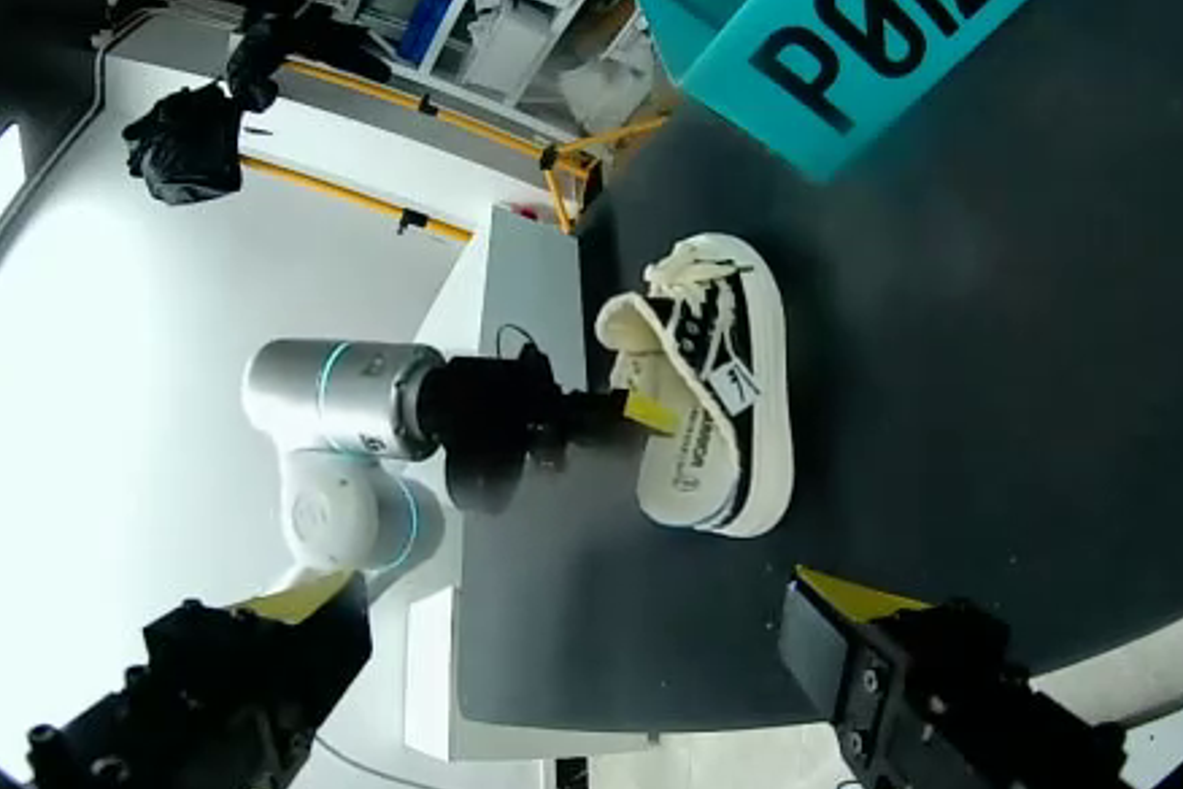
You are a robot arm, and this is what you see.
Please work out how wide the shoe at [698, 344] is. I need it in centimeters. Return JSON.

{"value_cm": 10.9}

